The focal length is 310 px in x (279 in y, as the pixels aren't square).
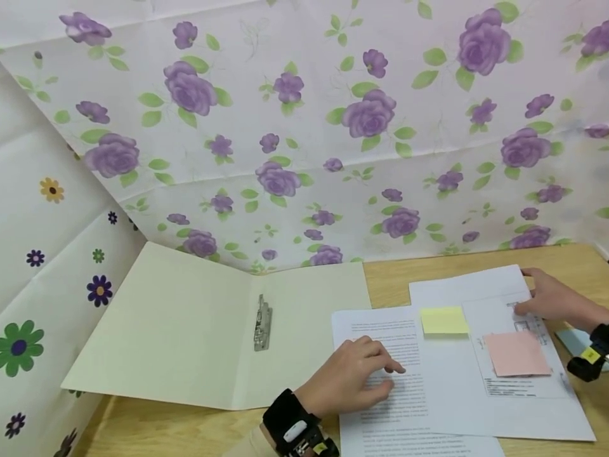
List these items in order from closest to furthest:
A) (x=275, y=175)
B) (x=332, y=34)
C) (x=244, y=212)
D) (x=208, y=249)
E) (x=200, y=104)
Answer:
(x=332, y=34), (x=200, y=104), (x=275, y=175), (x=244, y=212), (x=208, y=249)

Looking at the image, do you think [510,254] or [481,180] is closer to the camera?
[481,180]

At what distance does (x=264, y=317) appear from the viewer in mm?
642

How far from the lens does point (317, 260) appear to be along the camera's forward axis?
2.407 feet

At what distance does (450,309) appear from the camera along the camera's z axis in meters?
0.58

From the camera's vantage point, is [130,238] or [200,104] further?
[130,238]

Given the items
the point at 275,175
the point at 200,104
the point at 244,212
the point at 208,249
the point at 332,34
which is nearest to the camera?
the point at 332,34

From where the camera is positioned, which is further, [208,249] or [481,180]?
[208,249]

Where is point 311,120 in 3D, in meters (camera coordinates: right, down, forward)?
(0.012, -0.197, 0.511)

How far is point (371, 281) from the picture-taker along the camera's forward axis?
67.7cm

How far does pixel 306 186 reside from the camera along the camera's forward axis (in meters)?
0.61

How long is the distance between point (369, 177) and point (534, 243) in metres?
0.42

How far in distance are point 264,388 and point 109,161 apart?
50.1 centimetres

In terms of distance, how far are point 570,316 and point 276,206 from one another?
530 millimetres

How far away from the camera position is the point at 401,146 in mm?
534

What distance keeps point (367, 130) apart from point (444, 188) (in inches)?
7.85

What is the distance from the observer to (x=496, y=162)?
1.815ft

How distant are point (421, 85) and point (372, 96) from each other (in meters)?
0.07

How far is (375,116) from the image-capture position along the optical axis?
1.642 ft

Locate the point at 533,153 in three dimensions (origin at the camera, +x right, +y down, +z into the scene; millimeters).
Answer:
(415, -150, 539)

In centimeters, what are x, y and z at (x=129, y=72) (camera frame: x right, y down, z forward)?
(-26.6, -26.3, 49.2)

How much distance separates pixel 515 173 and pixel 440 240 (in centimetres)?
20.2

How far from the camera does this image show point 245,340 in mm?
612
